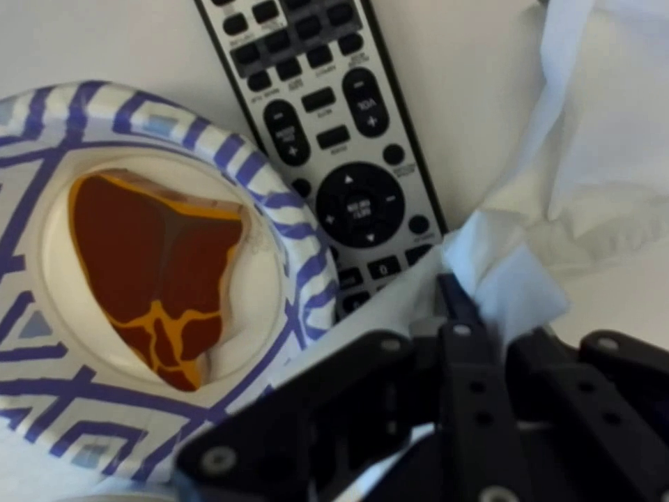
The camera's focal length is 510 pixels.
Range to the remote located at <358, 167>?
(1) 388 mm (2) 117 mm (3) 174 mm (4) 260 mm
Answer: 3
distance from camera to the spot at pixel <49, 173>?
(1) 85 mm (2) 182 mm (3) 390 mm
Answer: 2
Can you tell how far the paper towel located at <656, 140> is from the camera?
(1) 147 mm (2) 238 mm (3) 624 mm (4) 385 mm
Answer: 1
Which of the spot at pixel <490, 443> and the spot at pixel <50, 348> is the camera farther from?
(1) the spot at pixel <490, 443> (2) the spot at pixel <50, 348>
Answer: 2
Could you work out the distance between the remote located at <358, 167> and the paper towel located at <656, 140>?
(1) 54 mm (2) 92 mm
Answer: 2
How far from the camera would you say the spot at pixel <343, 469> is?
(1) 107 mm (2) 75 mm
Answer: 1
